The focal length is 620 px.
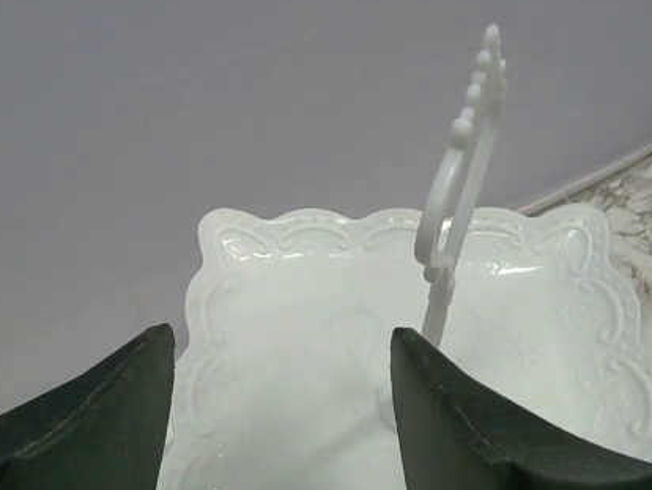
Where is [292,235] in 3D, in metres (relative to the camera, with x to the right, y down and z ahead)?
(-0.013, -0.003, 0.230)

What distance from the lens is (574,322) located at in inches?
8.12

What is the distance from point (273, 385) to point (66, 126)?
0.209 m

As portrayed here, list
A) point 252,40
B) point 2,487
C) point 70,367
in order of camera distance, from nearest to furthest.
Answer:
point 2,487
point 252,40
point 70,367

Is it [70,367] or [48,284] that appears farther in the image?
[70,367]

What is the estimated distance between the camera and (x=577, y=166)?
0.671m

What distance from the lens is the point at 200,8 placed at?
32.8 cm

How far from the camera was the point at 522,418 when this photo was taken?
0.296 ft

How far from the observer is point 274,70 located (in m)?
0.379

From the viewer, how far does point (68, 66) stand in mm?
306

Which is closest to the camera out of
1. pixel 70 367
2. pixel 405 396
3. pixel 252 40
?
pixel 405 396

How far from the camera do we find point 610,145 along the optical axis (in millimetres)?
685

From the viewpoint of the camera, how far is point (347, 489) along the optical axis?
0.168 meters

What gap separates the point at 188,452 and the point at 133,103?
225mm

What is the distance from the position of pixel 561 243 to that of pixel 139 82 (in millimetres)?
232

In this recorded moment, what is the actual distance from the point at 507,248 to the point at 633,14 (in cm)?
45.1

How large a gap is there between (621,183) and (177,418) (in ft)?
2.033

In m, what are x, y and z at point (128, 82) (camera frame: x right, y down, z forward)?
(-0.106, -0.087, 0.329)

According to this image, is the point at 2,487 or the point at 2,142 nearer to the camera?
the point at 2,487

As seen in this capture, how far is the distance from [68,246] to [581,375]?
29.8 cm

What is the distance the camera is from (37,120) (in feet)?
1.027

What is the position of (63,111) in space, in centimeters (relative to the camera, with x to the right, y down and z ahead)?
(-13.6, -6.9, 31.7)
